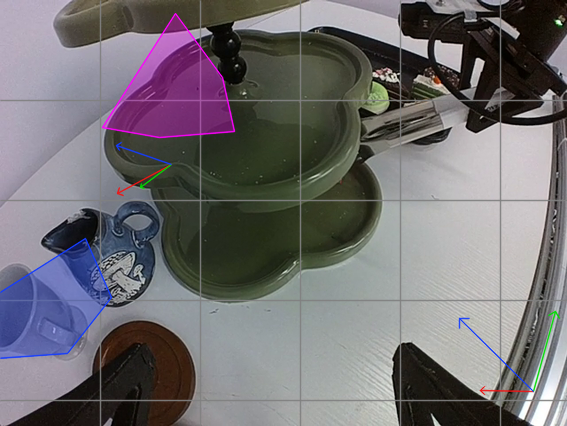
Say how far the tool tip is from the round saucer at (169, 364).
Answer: 7.9 in
